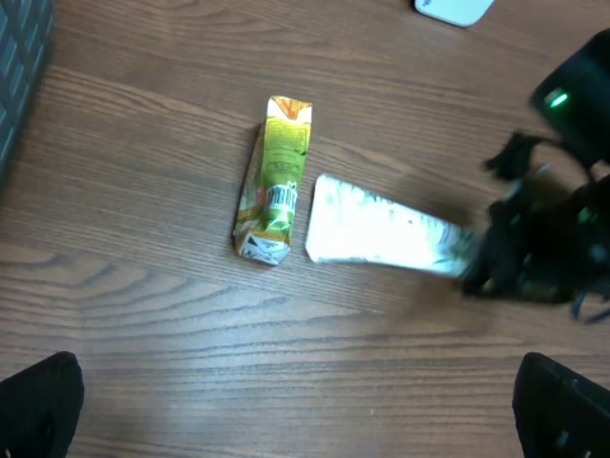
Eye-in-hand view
Question: How far is the green packet from where the picture was taken?
Answer: 30.6 centimeters

Question: What's the overall length of the green packet?
Answer: 14.1 centimeters

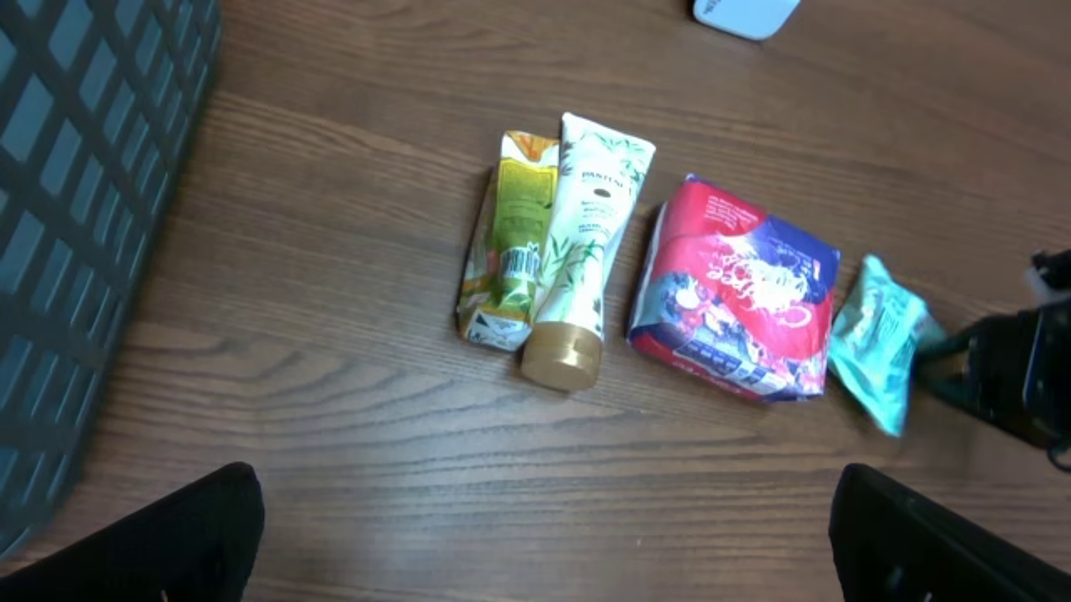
Question: How far is the green packet @ [504, 266] from where the picture was taken?
Answer: 31.1 centimeters

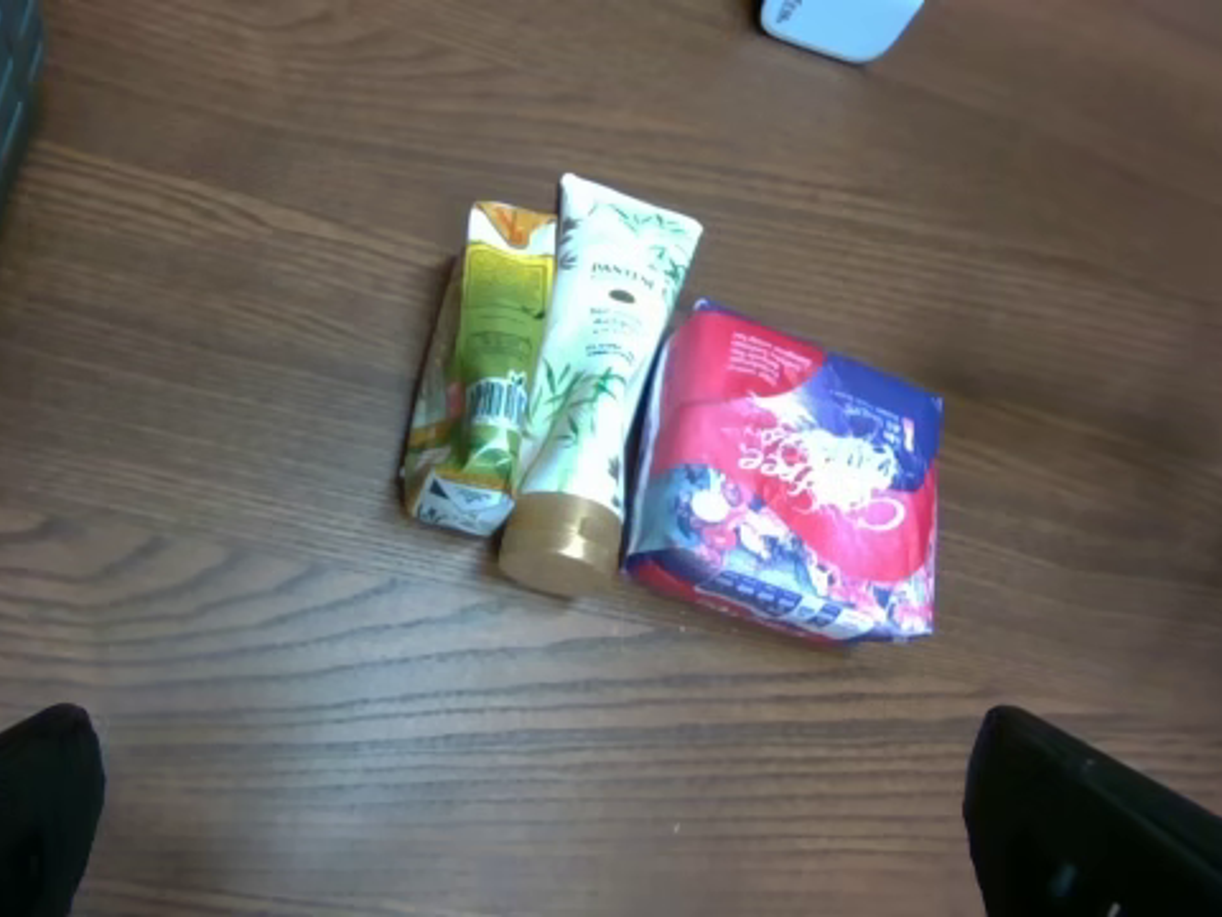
Question: How far is the green packet @ [474, 390] from where the picture was taken?
Answer: 31.6 centimeters

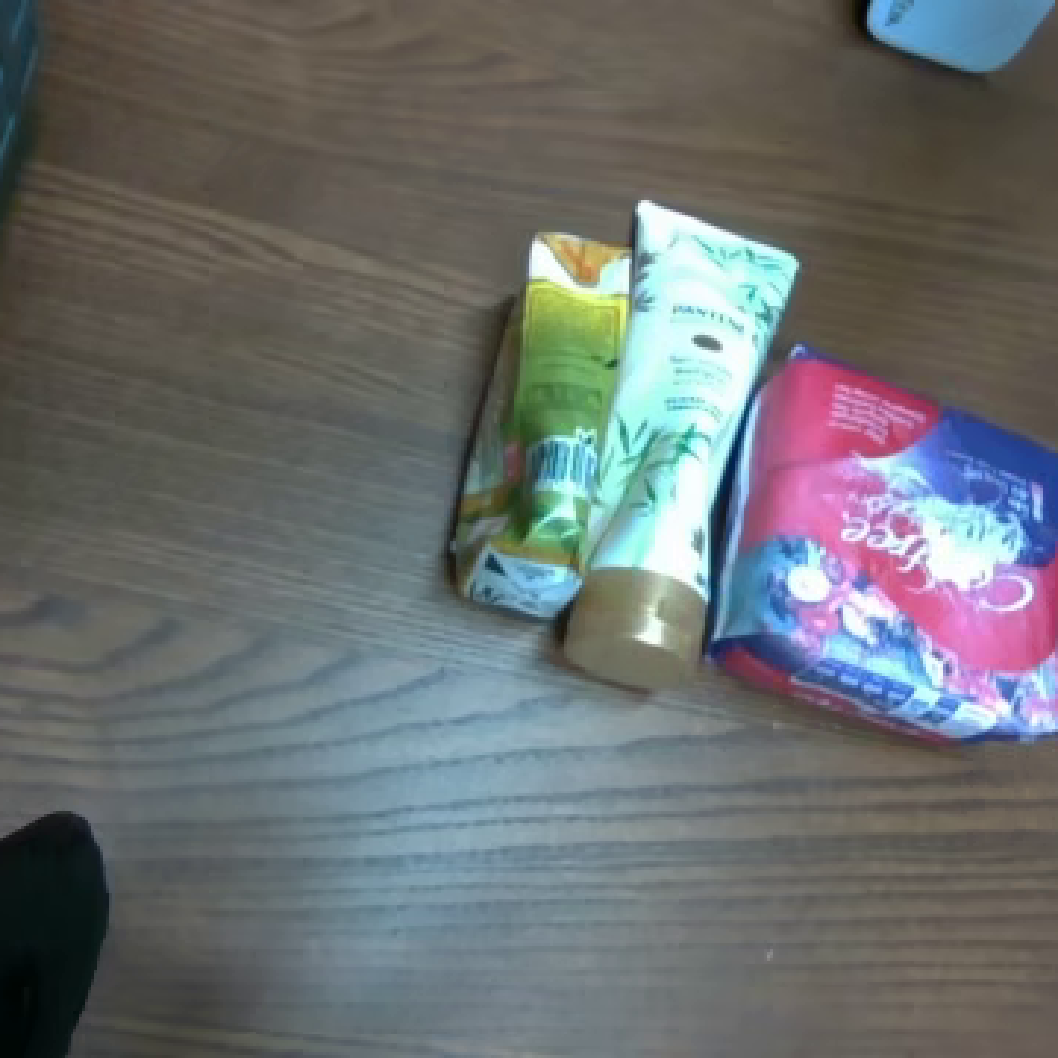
Question: How far is the green packet from where the picture was taken?
Answer: 31.3 centimeters

